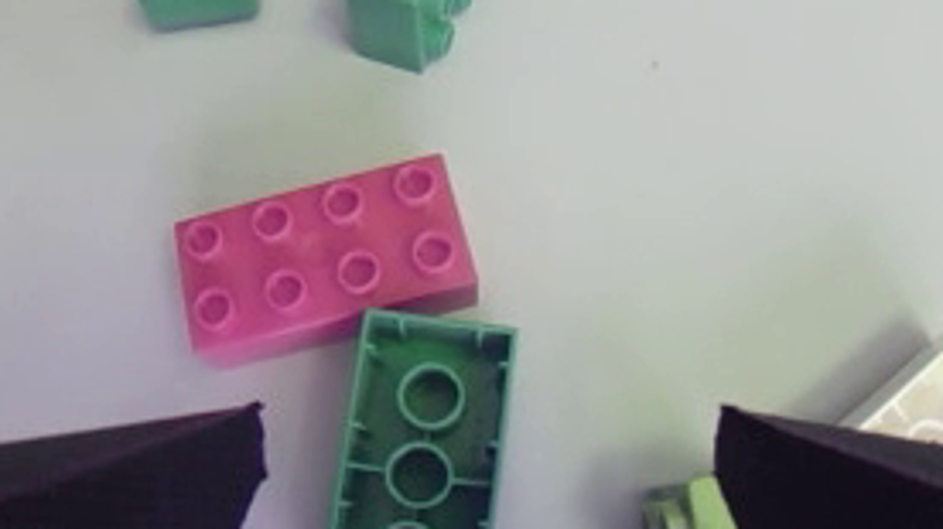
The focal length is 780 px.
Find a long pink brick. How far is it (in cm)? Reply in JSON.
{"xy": [343, 247], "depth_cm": 16.3}
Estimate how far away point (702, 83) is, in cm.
20.2
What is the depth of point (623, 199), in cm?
19.0
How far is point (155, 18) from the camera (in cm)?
19.4
